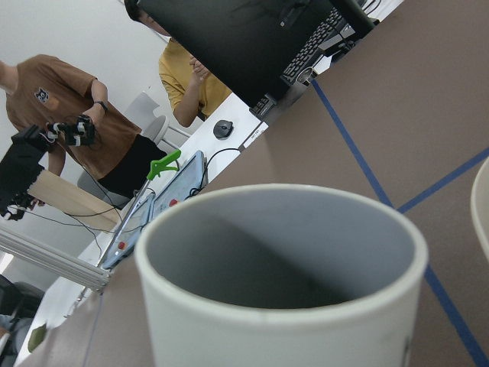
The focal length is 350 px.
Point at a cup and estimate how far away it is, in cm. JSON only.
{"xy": [273, 274], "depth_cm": 15.1}
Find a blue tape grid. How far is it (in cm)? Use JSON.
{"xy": [469, 340], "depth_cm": 28.6}
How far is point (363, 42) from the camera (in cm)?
66.2
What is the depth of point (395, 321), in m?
0.091
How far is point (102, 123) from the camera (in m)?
1.875
